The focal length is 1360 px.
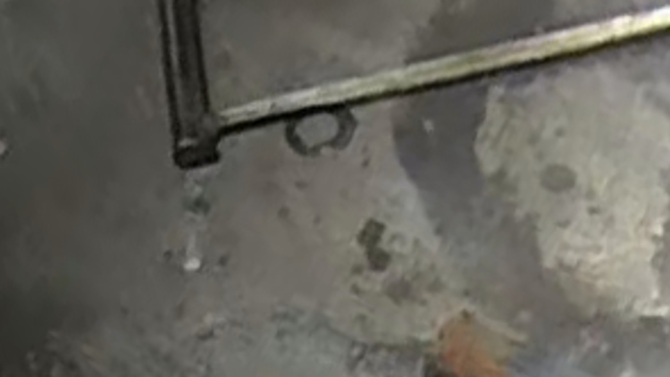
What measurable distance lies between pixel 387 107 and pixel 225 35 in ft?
0.490

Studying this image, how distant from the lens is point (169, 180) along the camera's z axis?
0.936 meters

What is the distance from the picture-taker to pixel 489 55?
0.953m

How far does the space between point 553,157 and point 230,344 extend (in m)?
0.247

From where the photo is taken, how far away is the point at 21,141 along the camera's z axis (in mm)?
976

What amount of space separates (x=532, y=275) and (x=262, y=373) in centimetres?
18.1

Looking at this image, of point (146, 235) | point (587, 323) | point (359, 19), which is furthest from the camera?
point (359, 19)

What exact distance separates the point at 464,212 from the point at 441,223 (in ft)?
0.066

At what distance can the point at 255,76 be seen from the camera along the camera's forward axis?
1010 millimetres

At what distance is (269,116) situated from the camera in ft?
3.118

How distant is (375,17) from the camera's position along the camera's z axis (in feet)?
3.335

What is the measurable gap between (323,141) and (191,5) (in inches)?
5.92

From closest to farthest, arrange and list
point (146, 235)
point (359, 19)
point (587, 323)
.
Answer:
point (587, 323) → point (146, 235) → point (359, 19)

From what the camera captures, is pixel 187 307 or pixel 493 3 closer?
pixel 187 307

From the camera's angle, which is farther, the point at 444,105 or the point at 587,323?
the point at 444,105

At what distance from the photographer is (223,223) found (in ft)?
2.997

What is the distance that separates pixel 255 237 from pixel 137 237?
0.079 m

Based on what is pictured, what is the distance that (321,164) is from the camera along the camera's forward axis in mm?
934

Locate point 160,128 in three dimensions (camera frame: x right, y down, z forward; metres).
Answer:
(-0.118, -0.041, 0.949)

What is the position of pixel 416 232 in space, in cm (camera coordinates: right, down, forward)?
(5.4, 2.9, 89.7)

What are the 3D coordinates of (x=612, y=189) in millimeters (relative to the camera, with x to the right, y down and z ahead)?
(183, 0, 889)

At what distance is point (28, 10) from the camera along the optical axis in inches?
41.21
